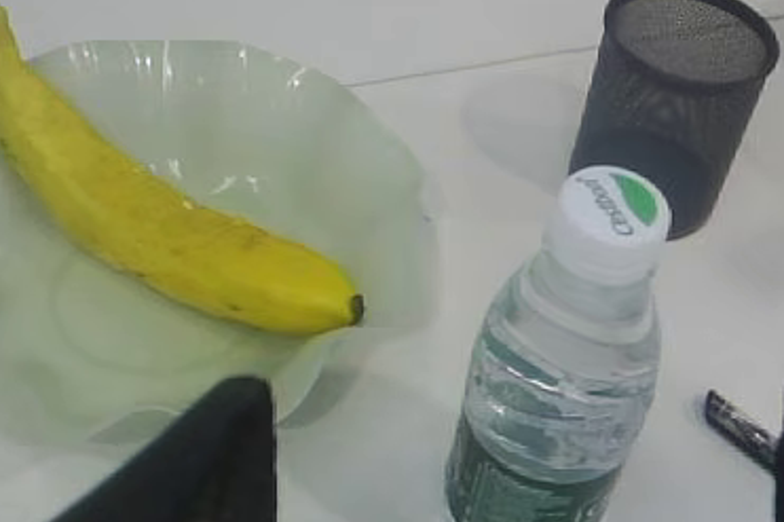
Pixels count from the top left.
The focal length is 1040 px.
**The distance from the gripper fingertips to the bottle is what, in mm?**
183 millimeters

**Could you tell me how far to the left or right the banana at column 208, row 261 is from the fingers, in mm?**
left: 126 millimeters

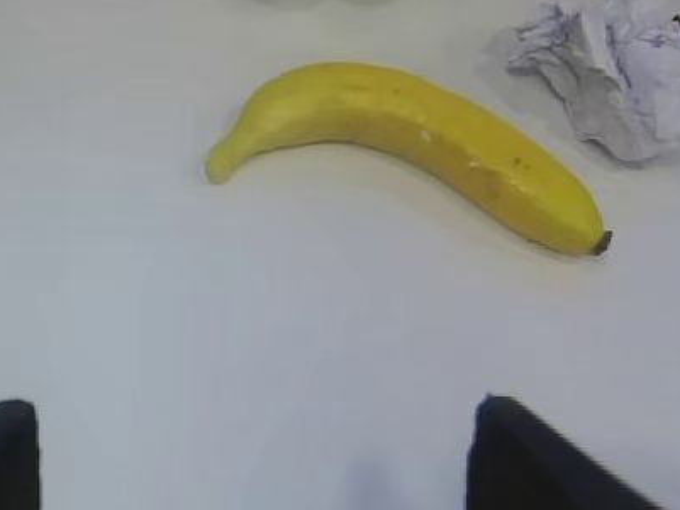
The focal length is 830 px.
**The distance from the gripper fingertips to the paper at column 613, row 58 is what, in mm?**
392 millimeters

**Could you tell me how far to the left or right the banana is from the fingers, in mm?**
right: 68 millimeters

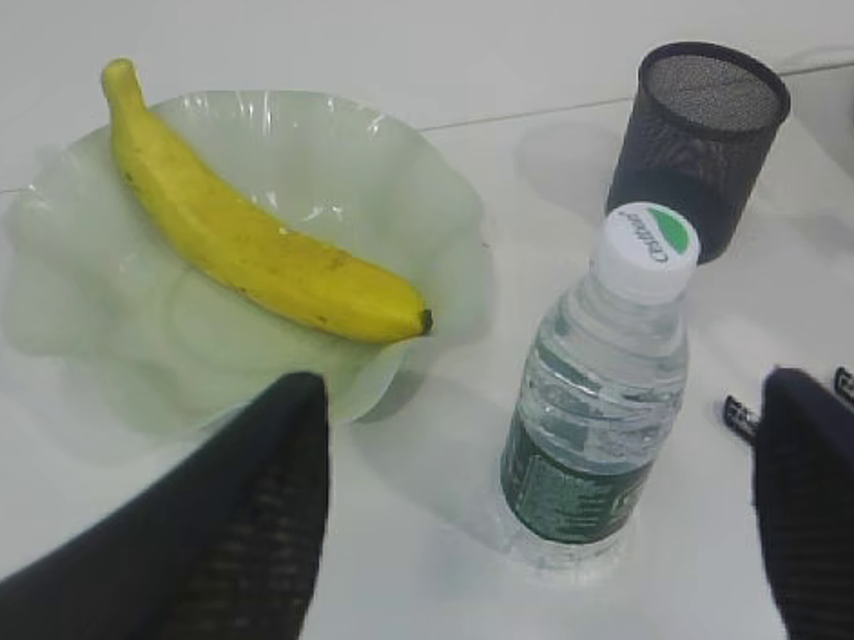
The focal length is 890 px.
**The distance from the gripper fingertips to the bottle is what, in mm?**
183 millimeters

**Could you tell me how far to the left or right the pale green plate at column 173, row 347 is from the fingers, in mm?**
left: 174 millimeters

